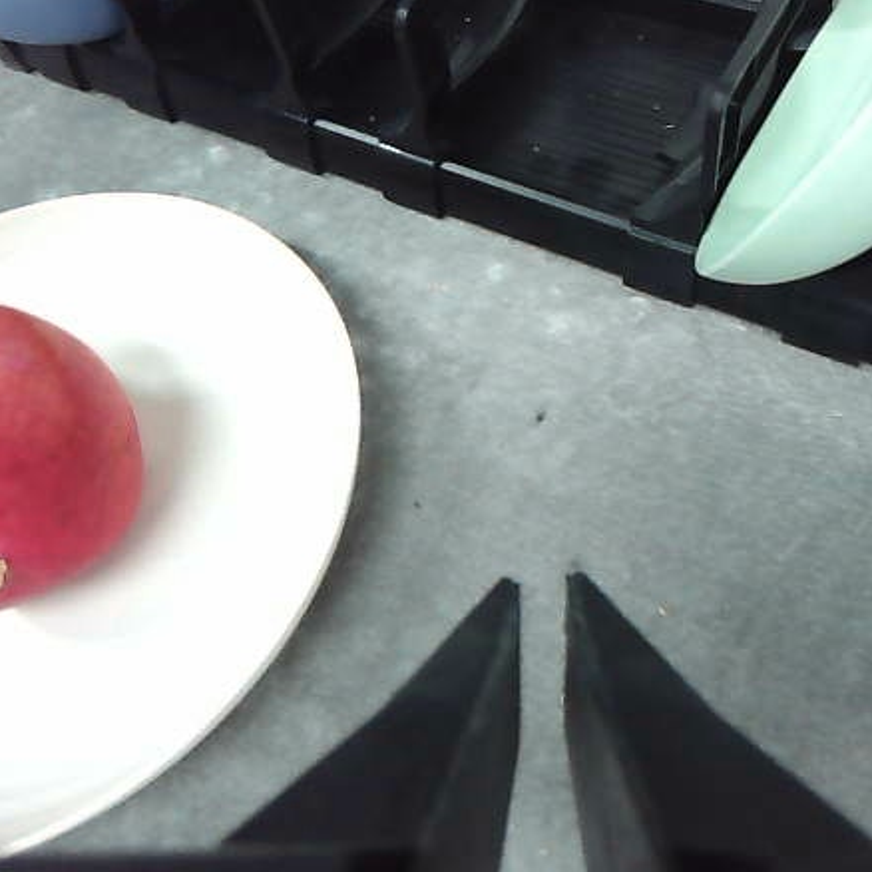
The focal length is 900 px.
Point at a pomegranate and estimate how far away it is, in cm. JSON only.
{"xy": [16, 454], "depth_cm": 20.7}
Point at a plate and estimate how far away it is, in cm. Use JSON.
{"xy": [30, 713], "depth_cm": 23.7}
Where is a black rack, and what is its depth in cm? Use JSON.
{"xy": [566, 104], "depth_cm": 31.7}
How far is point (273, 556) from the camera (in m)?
0.243
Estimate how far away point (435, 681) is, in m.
0.094
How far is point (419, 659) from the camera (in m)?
0.233
